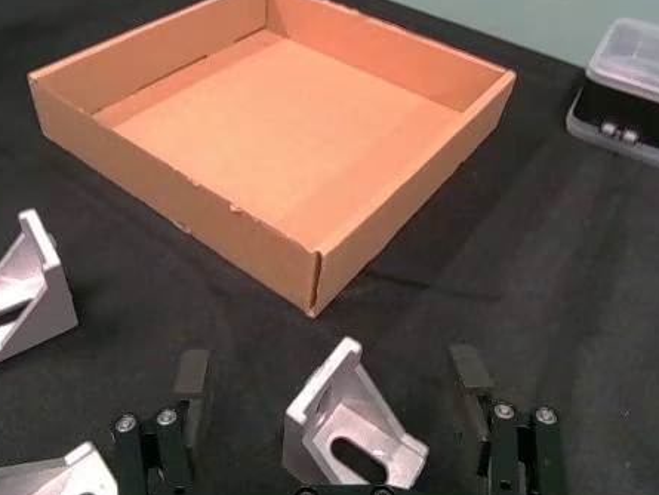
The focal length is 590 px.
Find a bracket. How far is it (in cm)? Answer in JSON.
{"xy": [341, 408], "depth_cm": 21.0}
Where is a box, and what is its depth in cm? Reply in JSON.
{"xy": [285, 123], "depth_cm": 36.4}
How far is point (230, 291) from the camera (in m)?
0.262
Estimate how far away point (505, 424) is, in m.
0.131
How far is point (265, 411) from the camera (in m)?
0.220
